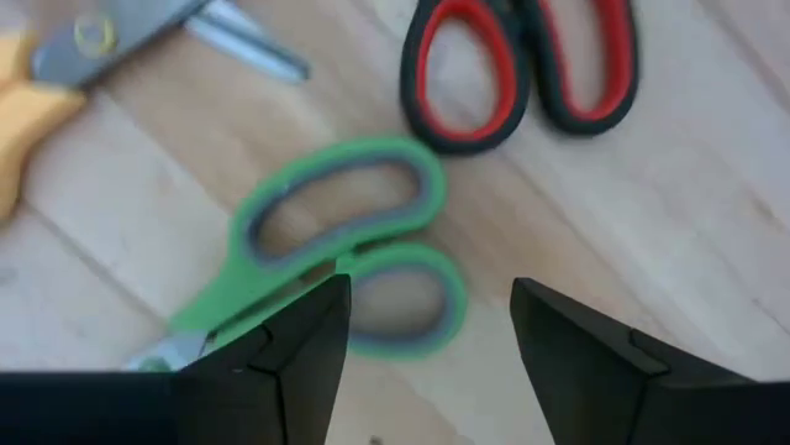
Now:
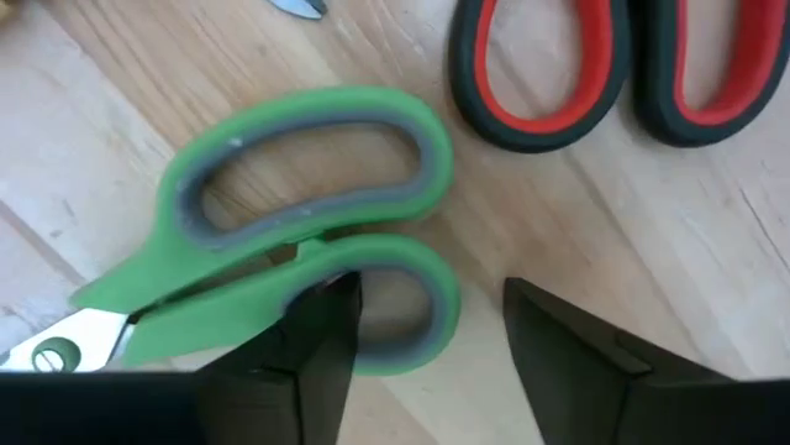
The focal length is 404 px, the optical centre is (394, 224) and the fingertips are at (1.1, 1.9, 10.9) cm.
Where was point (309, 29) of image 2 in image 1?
[300, 89]
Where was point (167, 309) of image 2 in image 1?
[235, 326]
